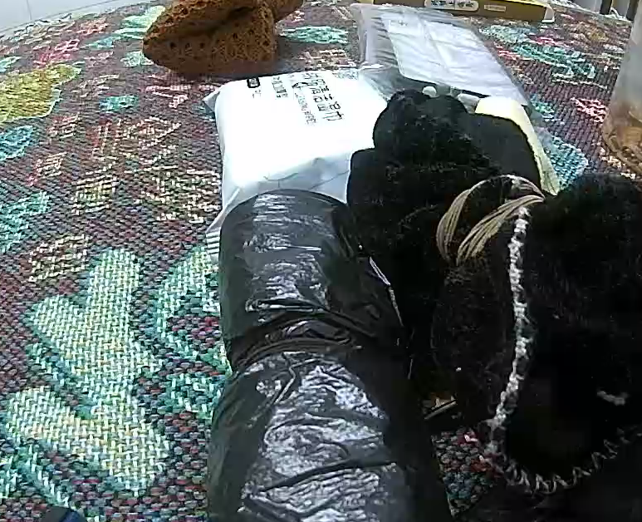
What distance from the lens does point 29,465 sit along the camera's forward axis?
109 millimetres

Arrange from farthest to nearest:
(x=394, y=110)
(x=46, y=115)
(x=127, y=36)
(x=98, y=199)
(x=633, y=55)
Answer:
(x=127, y=36)
(x=46, y=115)
(x=633, y=55)
(x=98, y=199)
(x=394, y=110)

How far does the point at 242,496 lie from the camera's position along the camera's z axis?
0.073m

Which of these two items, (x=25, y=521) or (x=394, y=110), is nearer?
(x=25, y=521)

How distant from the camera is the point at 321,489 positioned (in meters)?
0.070

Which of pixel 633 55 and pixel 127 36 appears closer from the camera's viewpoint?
pixel 633 55

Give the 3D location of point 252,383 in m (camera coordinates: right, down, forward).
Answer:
(-0.012, 0.022, 0.089)

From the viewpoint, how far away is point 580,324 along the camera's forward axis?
0.074 metres

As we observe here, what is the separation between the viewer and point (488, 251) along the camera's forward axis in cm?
9.1

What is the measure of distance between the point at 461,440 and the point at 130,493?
0.082 meters

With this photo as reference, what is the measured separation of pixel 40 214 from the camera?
0.614 ft

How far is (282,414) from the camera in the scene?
0.082 metres

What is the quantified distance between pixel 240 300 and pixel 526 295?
0.058 metres

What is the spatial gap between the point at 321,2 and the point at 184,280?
0.353 meters

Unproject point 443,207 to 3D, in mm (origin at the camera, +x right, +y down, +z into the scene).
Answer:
(27, -12, 110)

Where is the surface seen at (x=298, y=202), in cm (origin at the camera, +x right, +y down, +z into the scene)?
(-0.5, -1.5, 12.6)

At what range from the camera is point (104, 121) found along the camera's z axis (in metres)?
0.244

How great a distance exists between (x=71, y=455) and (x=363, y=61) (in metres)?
0.247

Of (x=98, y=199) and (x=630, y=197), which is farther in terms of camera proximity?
(x=98, y=199)

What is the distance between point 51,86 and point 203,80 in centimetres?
11.1

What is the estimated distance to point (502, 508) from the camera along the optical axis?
0.099m

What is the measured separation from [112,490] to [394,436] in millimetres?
72

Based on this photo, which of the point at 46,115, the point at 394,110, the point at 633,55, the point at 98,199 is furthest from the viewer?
the point at 46,115
